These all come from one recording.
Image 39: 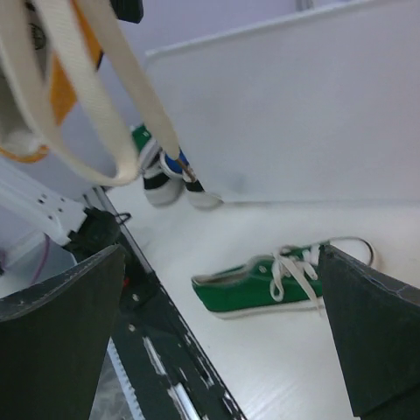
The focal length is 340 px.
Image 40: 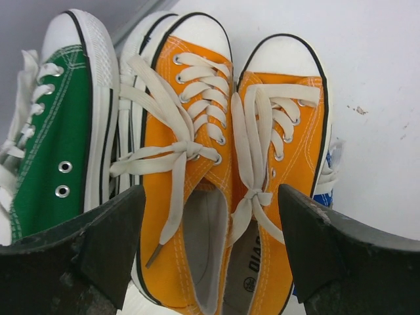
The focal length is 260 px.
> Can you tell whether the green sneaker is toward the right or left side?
left
